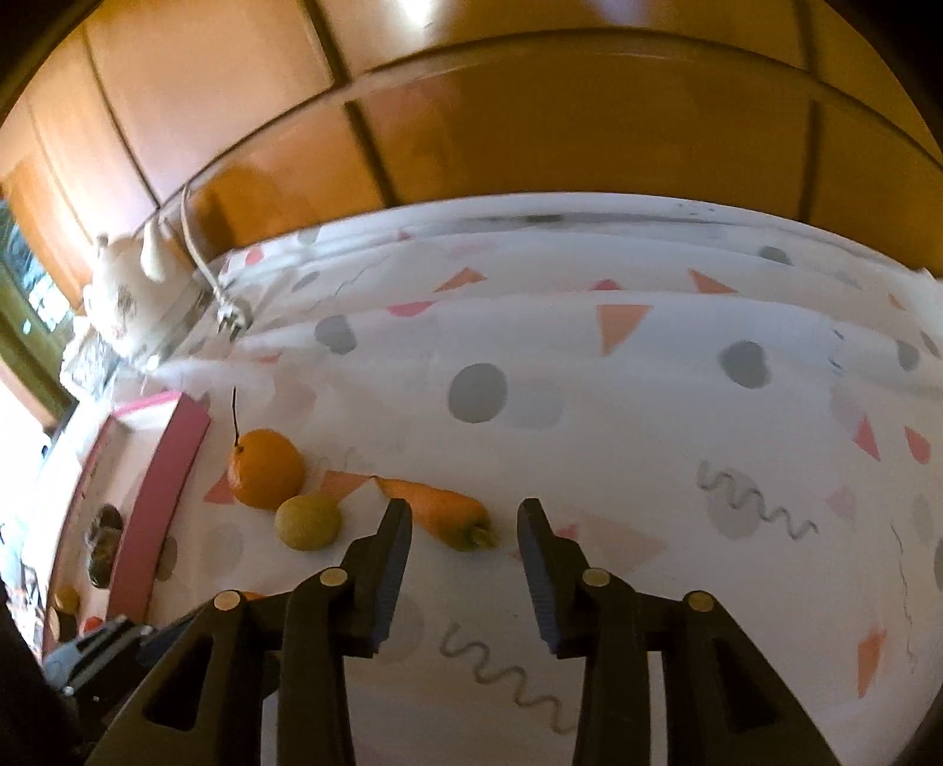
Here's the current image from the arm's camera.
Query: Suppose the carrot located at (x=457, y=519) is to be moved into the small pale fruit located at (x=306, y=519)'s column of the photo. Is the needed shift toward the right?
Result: no
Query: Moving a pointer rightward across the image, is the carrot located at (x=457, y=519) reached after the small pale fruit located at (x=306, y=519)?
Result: yes
